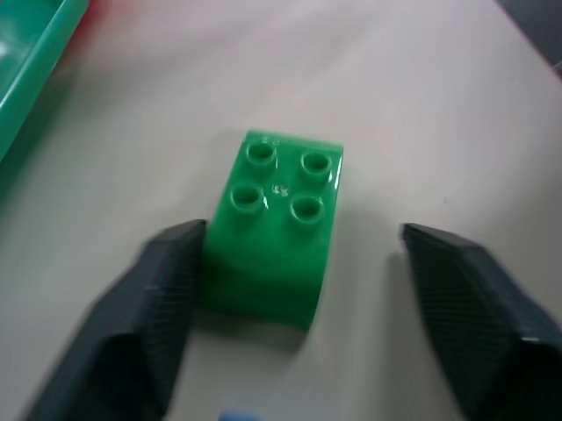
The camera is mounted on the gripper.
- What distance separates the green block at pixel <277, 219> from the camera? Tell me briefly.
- The range from the camera to the green block at pixel <277, 219> is 8.9 centimetres.
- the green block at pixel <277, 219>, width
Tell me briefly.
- The green block at pixel <277, 219> is approximately 3.0 centimetres in width.
